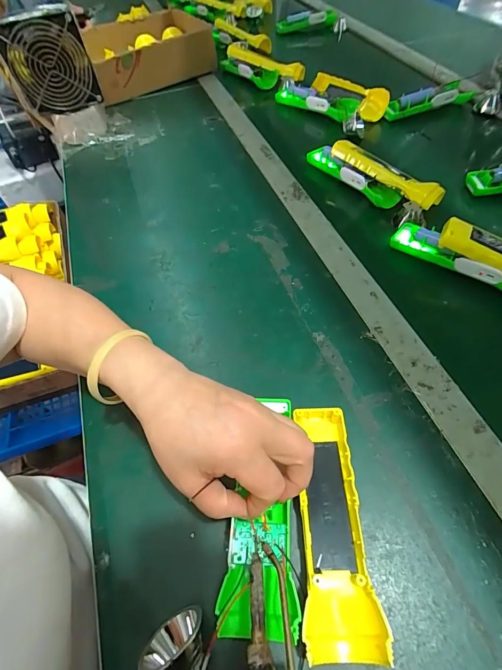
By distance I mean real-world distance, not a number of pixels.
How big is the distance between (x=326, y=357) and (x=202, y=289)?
0.546 feet

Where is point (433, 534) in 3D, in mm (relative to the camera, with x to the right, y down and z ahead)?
(136, 149, 258)

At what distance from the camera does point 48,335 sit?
28.0 centimetres

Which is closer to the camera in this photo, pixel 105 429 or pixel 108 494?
pixel 108 494

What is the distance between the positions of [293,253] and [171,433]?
0.968ft

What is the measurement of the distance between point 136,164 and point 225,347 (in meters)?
0.396

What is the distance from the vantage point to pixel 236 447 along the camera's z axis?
0.676 feet

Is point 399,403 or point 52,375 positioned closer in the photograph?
point 399,403

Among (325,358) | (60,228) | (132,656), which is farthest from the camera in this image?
(60,228)

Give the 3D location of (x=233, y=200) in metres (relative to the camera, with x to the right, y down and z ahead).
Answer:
(-0.026, -0.196, 0.504)

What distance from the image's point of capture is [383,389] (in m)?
0.327

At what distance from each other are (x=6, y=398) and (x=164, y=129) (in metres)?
0.526

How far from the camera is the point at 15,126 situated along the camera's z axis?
83.6 cm

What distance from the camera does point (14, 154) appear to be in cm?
86.1

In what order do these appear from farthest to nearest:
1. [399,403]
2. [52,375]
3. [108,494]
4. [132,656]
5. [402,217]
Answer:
[52,375], [402,217], [399,403], [108,494], [132,656]

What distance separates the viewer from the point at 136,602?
246 mm

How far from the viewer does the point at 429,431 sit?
11.86 inches

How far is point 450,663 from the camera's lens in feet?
0.718

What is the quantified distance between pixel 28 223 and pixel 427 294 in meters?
0.705

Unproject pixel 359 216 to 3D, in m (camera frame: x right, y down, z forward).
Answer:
(0.163, -0.178, 0.520)

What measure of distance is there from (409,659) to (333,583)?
59mm

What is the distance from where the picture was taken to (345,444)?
0.930 feet

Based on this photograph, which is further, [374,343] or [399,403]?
[374,343]
